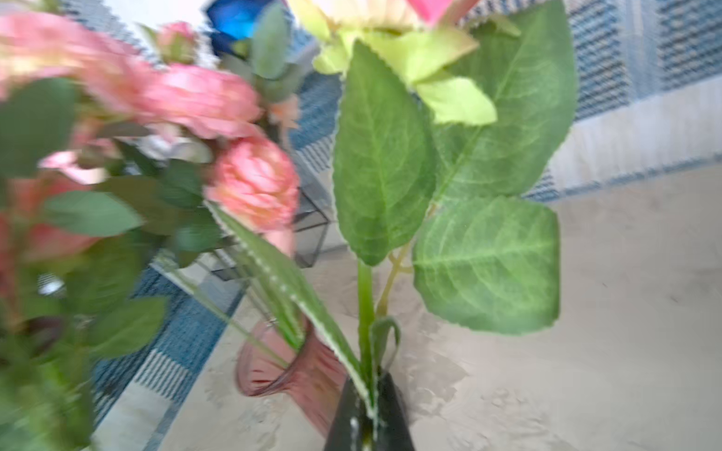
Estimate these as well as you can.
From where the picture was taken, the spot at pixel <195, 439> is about 63 cm away.
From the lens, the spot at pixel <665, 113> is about 41 cm away.
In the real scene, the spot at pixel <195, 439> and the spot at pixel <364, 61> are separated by 78 cm, point to point.
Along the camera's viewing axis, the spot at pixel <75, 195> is 18 cm out.
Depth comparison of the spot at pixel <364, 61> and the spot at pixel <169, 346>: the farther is the spot at pixel <169, 346>.
